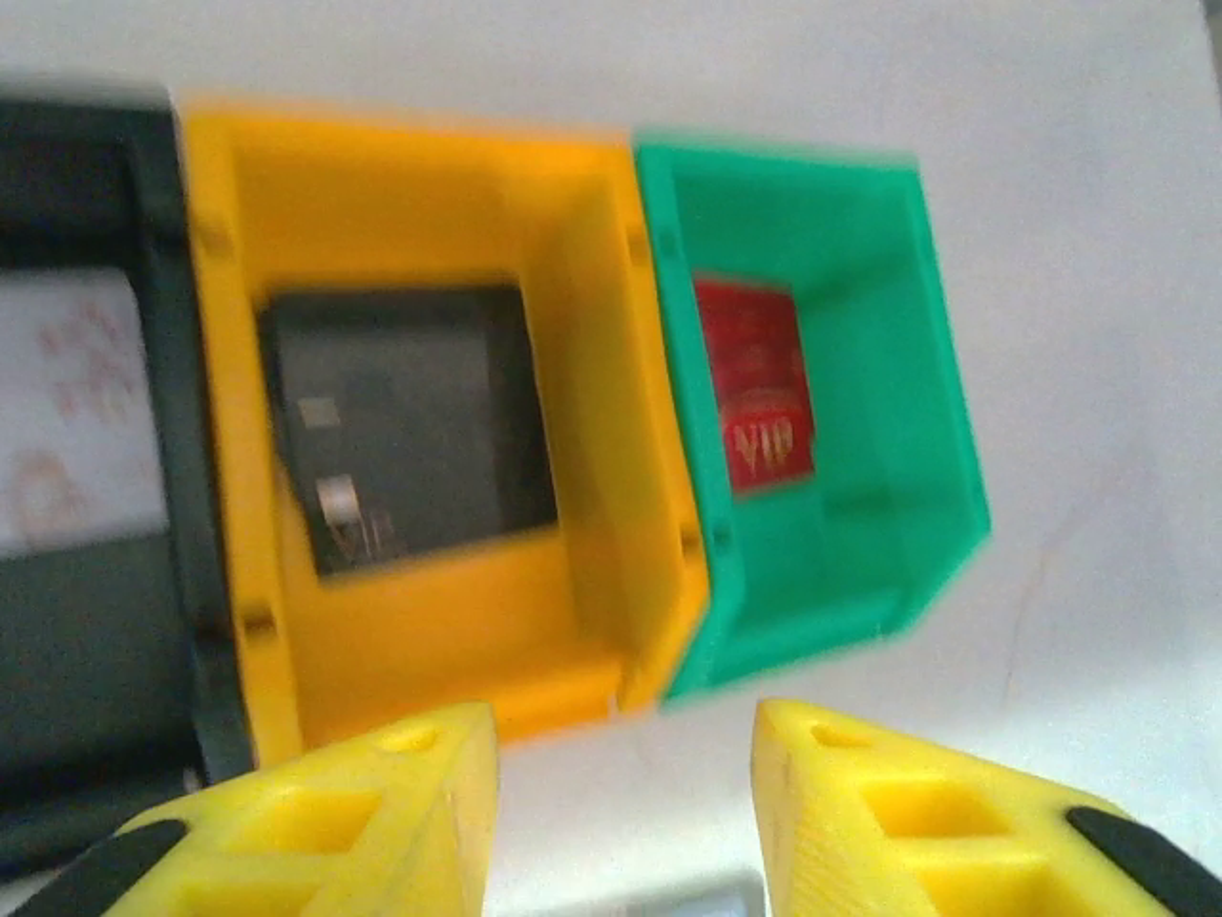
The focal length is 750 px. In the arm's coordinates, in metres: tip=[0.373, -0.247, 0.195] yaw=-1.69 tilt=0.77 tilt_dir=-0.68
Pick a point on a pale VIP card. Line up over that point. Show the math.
Pale VIP card: at (79, 434)
Spot straight below the gripper: (387, 653)
Error right in the image ≈ -0.089 m
Error up in the image ≈ 0.065 m
Image right, in the arm's axes = (cos(yaw), sin(yaw)) = (cos(-1.69), sin(-1.69)) = (-0.119, -0.993)
Image up, in the arm's axes = (-sin(yaw), cos(yaw)) = (0.993, -0.119)
Move = error right · image right + error up · image up = -0.089 · (-0.119, -0.993) + 0.065 · (0.993, -0.119) = (0.075, 0.081) m
Goal = tip + move = (0.373, -0.247) + (0.075, 0.081) = (0.448, -0.166) m
Length of the move = √(0.075² + 0.081²) = 0.110 m
Lined up before the move (within 0.02 m)? 0.110 ≥ 0.02, so no
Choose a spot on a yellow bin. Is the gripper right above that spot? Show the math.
Yellow bin: at (562, 621)
Spot straight below the gripper: (387, 653)
Error right in the image ≈ 0.061 m
Error up in the image ≈ 0.009 m
Image right, in the arm's axes = (cos(yaw), sin(yaw)) = (cos(-1.69), sin(-1.69)) = (-0.119, -0.993)
Image up, in the arm's axes = (-sin(yaw), cos(yaw)) = (0.993, -0.119)
Move = error right · image right + error up · image up = 0.061 · (-0.119, -0.993) + 0.009 · (0.993, -0.119) = (0.002, -0.062) m
Goal = tip + move = (0.373, -0.247) + (0.002, -0.062) = (0.375, -0.309) m
Length of the move = √(0.002² + (-0.062)²) = 0.062 m
Lined up (within 0.02 m)? 0.062 ≥ 0.02, so no
